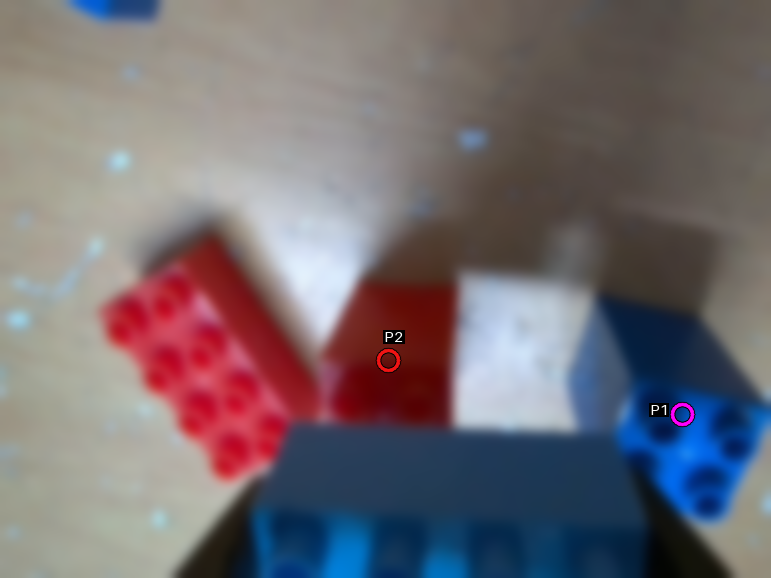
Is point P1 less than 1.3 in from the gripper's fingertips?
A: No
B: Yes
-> A: No
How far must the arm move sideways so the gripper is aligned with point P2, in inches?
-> Left by 0.4 in.
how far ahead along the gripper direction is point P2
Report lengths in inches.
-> 1.0 in.
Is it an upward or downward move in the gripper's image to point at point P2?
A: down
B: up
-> B: up
